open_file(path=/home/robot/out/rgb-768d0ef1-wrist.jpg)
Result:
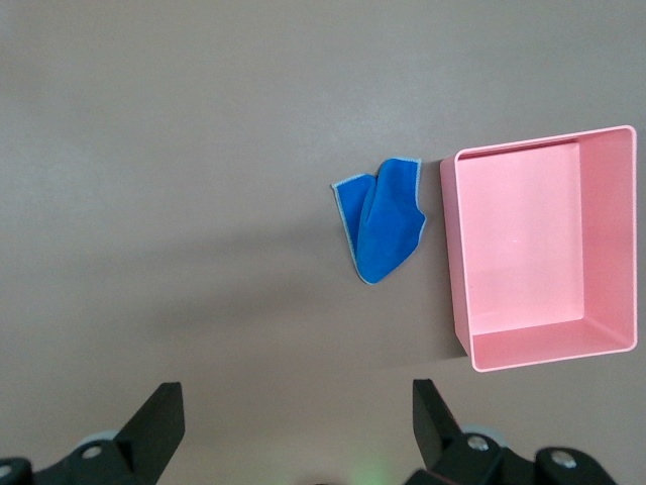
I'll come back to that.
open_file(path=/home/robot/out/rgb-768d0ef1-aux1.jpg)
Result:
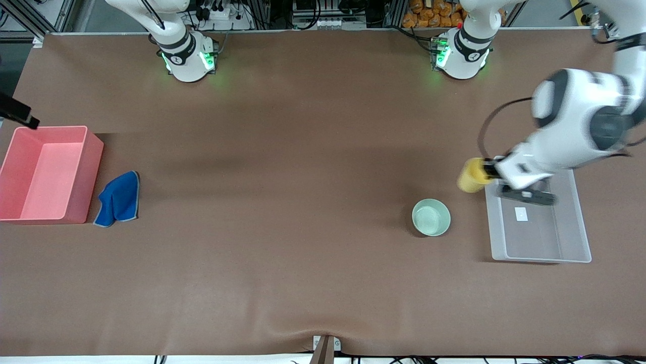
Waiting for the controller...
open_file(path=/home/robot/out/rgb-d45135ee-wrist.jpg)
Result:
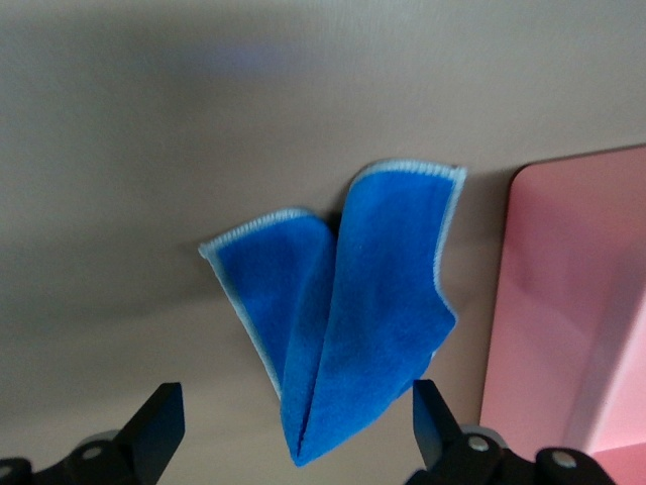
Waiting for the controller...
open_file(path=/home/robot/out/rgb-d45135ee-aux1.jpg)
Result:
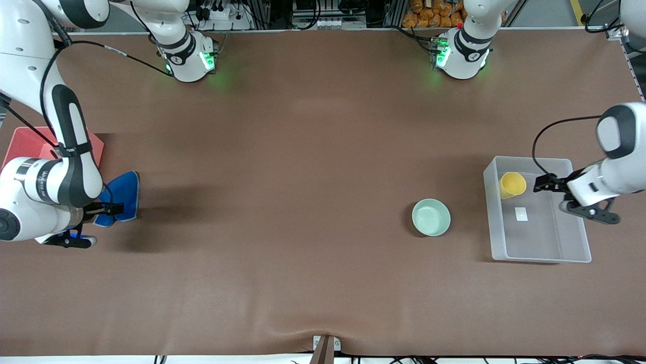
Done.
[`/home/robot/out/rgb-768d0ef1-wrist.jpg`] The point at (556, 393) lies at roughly 69 centimetres from the camera.
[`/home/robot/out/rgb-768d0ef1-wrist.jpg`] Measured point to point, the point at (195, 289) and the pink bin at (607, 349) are 64 centimetres apart.
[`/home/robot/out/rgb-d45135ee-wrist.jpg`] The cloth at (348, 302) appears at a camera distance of 19 centimetres.
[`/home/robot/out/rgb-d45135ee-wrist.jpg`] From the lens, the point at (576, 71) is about 19 centimetres away.
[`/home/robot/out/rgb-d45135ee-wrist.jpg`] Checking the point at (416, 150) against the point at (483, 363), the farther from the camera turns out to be the point at (483, 363).
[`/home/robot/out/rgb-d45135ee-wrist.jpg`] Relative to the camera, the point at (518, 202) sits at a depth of 21 centimetres.
